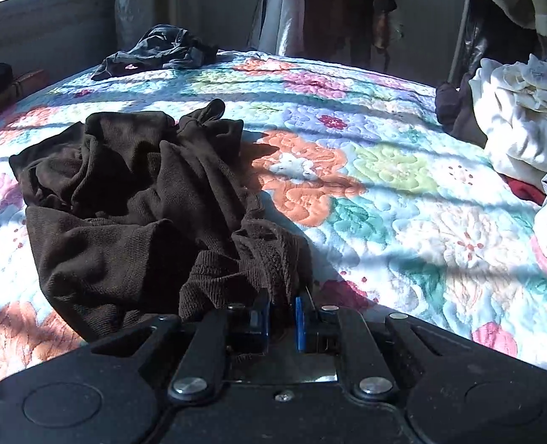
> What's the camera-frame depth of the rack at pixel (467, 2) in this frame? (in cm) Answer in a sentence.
The rack at pixel (467, 2) sits 81 cm from the camera.
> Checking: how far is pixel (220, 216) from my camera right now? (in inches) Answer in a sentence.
Relative to the camera, pixel (220, 216) sits at a depth of 10 in.
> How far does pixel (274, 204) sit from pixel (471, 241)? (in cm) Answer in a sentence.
In the real scene, pixel (471, 241) and pixel (274, 204) are separated by 21 cm, point to point.
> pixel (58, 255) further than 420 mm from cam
no
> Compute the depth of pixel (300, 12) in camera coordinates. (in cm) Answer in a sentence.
The distance between the lens and pixel (300, 12) is 95 cm.
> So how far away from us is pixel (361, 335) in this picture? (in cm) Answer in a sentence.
Pixel (361, 335) lies at roughly 8 cm from the camera.
